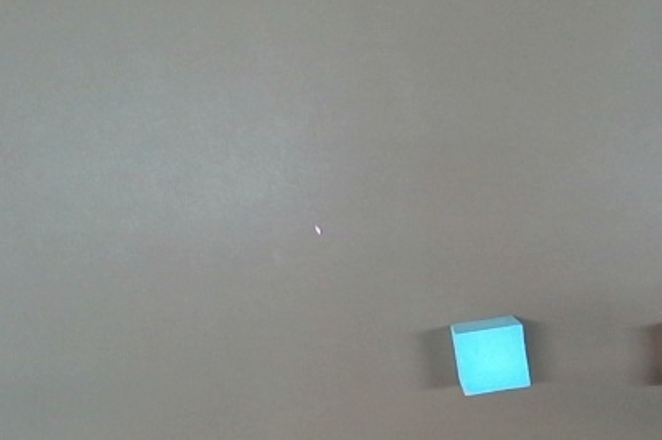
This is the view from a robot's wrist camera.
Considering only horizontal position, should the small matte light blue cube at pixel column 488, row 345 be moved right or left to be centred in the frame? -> left
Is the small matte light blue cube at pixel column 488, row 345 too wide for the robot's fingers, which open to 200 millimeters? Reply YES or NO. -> NO
